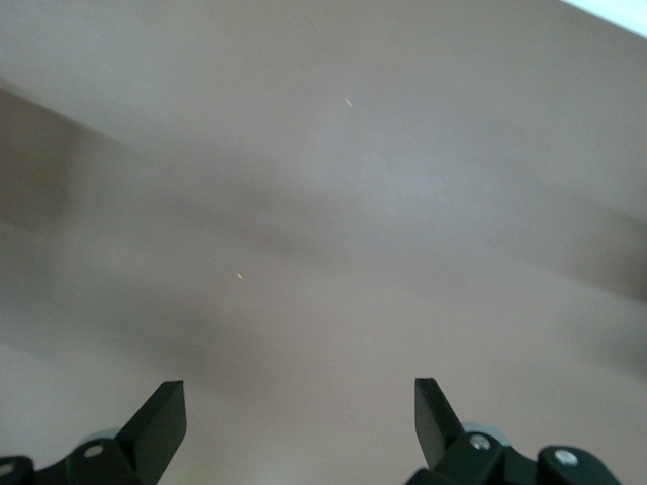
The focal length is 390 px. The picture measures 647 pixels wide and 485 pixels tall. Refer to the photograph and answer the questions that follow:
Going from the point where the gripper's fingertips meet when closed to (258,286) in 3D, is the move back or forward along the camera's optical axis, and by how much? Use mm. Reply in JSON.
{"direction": "forward", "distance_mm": 384}

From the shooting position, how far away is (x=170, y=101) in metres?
0.511

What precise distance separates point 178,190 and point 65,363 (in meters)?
0.320

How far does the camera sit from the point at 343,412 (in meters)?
0.574

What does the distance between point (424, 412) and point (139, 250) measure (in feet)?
1.669

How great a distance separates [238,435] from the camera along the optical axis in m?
0.588

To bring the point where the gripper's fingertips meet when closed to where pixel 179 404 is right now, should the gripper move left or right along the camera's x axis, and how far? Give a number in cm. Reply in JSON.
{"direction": "left", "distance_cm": 4.3}

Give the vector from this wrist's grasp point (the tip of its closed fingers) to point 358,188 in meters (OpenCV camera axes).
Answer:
(0.054, -0.133, 0.355)

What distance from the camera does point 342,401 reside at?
22.48 inches

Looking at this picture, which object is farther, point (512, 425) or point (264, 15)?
point (512, 425)

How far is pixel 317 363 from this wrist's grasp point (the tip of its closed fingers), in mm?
414

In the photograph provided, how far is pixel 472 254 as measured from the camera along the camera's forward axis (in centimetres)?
52.6

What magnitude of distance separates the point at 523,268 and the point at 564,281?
0.060 meters

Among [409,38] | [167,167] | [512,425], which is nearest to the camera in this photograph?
[409,38]

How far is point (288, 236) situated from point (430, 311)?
221 mm

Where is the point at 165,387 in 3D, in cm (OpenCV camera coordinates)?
(-5.9, 5.3, 14.3)

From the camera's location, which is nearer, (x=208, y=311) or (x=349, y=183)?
(x=349, y=183)

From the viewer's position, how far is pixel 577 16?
0.470 metres

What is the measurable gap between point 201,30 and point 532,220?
495 mm

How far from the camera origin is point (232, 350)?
565 mm

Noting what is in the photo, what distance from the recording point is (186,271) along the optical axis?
54.9 centimetres

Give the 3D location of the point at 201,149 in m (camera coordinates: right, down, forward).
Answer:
(-0.166, -0.127, 0.519)

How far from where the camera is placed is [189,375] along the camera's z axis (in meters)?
0.575

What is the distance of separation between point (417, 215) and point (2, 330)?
0.627 metres

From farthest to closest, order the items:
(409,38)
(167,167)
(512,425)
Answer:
(512,425) → (167,167) → (409,38)

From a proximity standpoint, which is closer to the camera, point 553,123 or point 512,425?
point 553,123

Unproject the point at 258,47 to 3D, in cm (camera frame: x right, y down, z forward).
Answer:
(-8.6, -25.0, 49.5)
